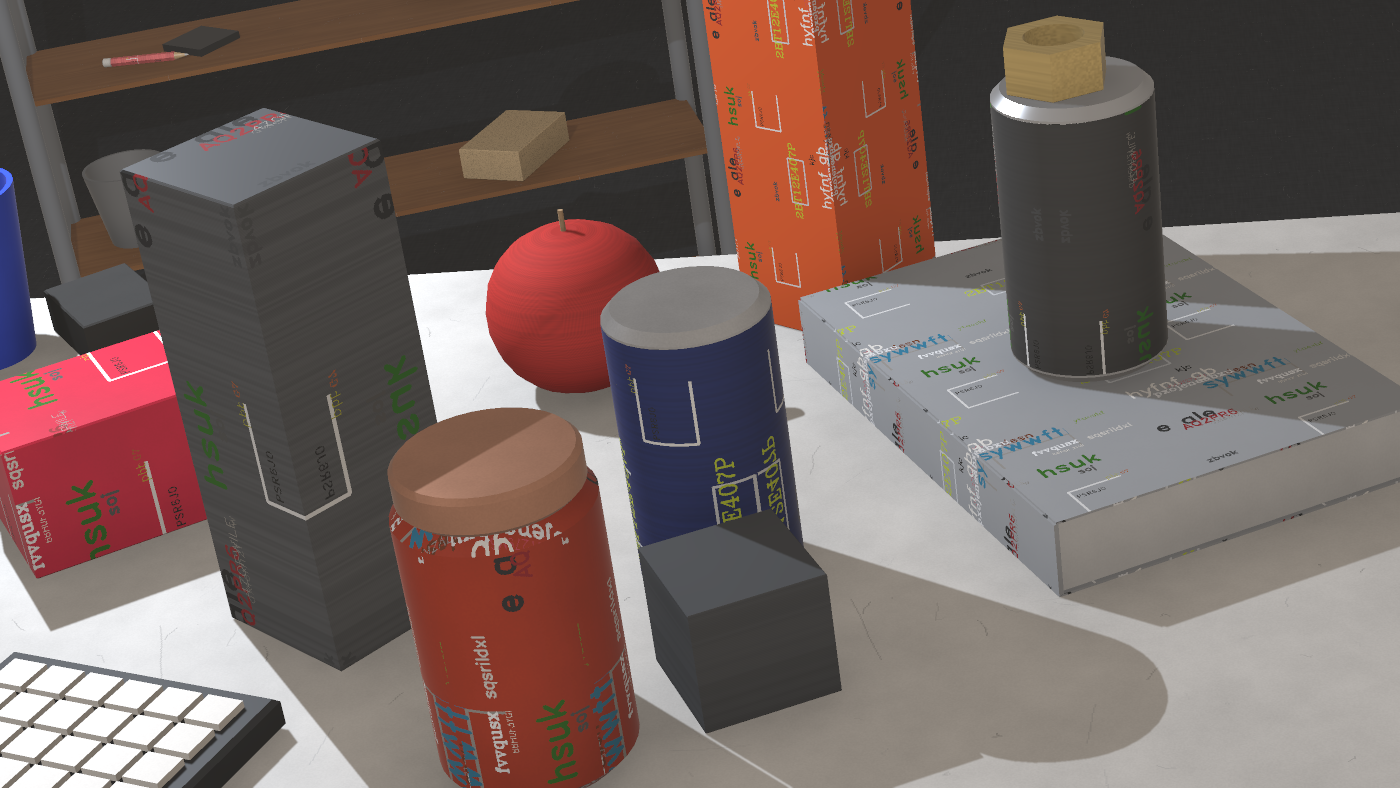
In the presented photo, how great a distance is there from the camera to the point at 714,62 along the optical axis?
1194mm

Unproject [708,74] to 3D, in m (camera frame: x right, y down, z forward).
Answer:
(0.008, -0.318, 2.591)

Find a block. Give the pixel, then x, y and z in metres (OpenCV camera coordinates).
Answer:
(740, 619), at (0.015, 0.081, 0.934)

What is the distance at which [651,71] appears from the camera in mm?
3409

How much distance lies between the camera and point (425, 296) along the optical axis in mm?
1327

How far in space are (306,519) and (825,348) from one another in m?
0.286

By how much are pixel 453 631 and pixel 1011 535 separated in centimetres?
25.0

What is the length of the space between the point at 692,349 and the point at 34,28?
3175 millimetres

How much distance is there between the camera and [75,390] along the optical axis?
113.4 centimetres

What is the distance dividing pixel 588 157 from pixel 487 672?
179.4 centimetres

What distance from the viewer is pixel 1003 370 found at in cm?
110.0

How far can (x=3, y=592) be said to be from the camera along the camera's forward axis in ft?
3.648

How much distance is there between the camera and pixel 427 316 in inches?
51.39

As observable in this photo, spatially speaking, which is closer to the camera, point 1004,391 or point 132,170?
point 132,170

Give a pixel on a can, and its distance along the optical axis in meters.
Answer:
(699, 401), 0.978 meters

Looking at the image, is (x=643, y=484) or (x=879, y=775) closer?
(x=879, y=775)

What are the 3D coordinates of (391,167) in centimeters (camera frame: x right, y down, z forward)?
(-32.0, -23.5, 270.4)

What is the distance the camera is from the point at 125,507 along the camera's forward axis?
1.125 metres

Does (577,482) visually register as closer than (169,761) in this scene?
Yes
